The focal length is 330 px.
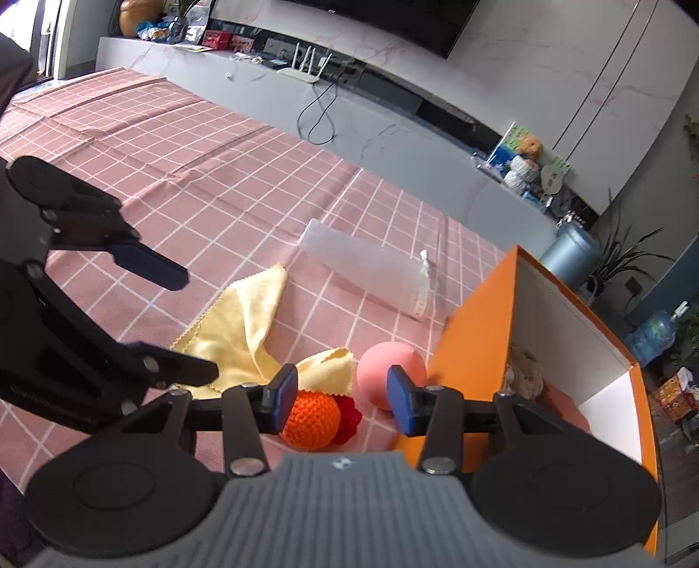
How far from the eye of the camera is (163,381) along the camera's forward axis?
120 mm

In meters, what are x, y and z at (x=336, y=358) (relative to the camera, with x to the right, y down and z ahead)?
(-0.006, 0.040, 0.205)

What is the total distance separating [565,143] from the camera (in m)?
1.273

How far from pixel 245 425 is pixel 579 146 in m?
1.894

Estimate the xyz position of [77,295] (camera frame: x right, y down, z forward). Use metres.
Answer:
(-0.217, -0.001, 0.199)

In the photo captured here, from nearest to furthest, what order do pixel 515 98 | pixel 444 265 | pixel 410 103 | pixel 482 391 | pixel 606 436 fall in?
pixel 482 391 → pixel 606 436 → pixel 444 265 → pixel 515 98 → pixel 410 103

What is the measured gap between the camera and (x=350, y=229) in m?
0.391

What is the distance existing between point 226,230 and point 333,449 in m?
0.230

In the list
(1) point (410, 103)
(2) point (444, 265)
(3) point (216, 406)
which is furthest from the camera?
(1) point (410, 103)

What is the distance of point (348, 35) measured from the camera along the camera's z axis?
1.297 meters

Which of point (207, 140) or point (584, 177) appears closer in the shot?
point (207, 140)

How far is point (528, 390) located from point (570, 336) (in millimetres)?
94

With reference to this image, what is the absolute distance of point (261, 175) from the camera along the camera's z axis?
15.78 inches

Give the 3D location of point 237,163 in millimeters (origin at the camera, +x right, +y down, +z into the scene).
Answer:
(-147, -180, 403)

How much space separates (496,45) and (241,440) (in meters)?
1.796

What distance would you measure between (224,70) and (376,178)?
1469mm

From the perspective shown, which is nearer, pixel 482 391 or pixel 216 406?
pixel 216 406

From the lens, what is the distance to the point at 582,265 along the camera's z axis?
1173 millimetres

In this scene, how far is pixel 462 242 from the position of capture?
1.603ft

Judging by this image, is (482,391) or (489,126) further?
(489,126)

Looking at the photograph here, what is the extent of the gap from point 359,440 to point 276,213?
0.850ft

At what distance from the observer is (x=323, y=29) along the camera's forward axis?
51.43 inches

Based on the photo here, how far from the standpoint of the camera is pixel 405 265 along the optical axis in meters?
0.361
